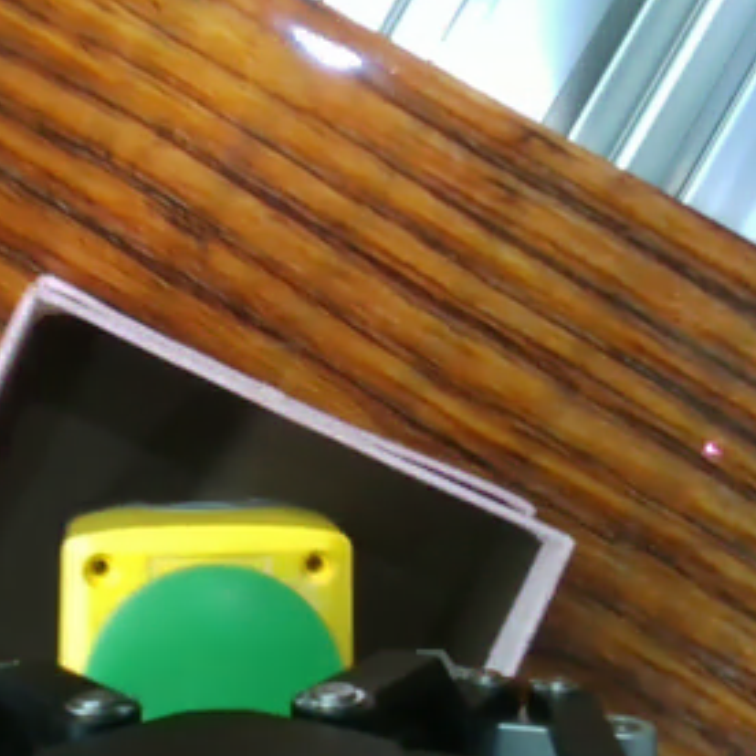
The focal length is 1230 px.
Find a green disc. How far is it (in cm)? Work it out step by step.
Position in the image: (215, 642)
Opposite edges: (96, 645), (328, 636)
Size in pixels = sqrt((328 - 96)**2 + (645 - 636)**2) = 232 px
True size ~ 5.0 cm
Distance = focal length * true size / size in pixels = 1230 * 5.0 / 232 = 26.5 cm
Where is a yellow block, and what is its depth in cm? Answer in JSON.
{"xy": [135, 543], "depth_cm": 29.0}
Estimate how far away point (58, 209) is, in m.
0.37
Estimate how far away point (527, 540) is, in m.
0.31
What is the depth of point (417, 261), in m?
0.37
